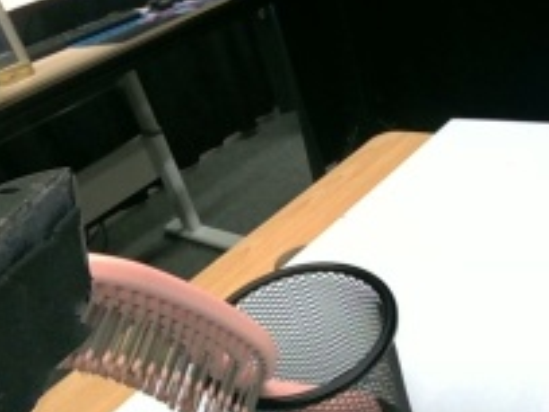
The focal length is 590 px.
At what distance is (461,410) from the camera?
0.305 metres

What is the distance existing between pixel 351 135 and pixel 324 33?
0.288 m

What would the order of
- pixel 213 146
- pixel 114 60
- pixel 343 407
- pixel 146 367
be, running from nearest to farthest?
pixel 146 367
pixel 343 407
pixel 114 60
pixel 213 146

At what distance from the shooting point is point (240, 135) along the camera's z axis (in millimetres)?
2729

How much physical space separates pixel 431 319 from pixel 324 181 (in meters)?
0.284

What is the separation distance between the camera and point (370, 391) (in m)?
0.231

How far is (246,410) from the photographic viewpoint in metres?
0.195

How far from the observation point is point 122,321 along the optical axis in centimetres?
16.0

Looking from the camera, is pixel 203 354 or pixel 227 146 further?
pixel 227 146

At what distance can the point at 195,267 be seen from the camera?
1829mm

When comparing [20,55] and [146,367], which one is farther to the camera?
[20,55]

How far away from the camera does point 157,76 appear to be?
2354 mm

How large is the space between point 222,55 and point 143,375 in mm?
2454

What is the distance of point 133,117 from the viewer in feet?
6.493

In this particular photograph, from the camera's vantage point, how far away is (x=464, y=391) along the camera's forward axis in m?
0.316

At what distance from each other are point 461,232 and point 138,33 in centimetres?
107.4

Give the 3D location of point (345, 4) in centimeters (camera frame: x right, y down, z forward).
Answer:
(17.5, -49.1, 143.1)

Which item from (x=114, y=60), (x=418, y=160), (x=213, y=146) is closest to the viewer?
(x=418, y=160)

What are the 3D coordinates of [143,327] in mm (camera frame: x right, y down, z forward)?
(-36, 34, 164)

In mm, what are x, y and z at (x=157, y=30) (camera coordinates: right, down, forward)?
(-250, -375, 1280)

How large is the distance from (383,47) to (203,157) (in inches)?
51.26

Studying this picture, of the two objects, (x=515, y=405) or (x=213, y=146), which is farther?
(x=213, y=146)

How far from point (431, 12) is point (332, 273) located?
1.175 m
